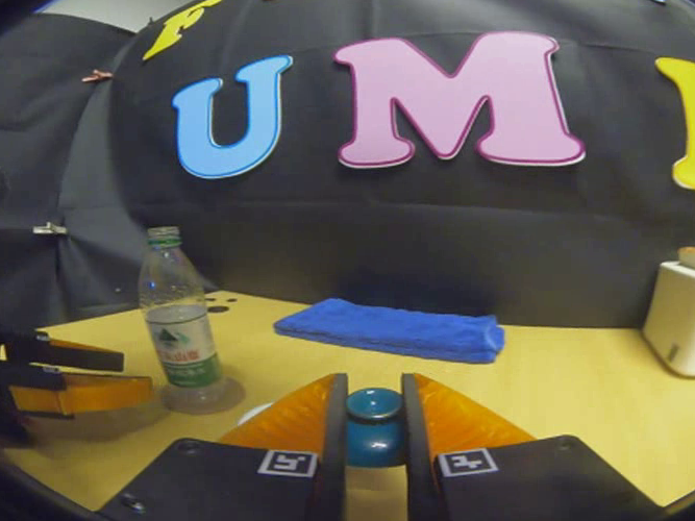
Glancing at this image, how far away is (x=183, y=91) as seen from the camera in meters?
0.563

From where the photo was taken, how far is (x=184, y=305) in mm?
244

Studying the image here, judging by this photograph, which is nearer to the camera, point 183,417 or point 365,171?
point 183,417

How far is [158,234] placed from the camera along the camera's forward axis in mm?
237

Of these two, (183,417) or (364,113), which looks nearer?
(183,417)

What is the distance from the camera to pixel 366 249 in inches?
20.79

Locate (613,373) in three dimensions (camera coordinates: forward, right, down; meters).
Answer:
(0.254, 0.329, 0.157)

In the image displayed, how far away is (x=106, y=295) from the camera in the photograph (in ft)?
2.425

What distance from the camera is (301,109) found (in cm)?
48.0

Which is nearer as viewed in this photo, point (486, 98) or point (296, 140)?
point (486, 98)

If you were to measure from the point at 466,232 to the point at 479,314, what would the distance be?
15.8cm

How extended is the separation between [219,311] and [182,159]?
1.320 ft

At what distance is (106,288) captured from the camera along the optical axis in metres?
0.734

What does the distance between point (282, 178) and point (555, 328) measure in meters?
0.561

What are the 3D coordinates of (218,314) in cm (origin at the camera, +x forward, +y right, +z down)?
(59.6, -26.6, 12.0)

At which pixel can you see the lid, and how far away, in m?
(373, 426), 0.107 m

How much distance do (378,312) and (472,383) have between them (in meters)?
0.253

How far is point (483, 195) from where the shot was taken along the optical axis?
419mm
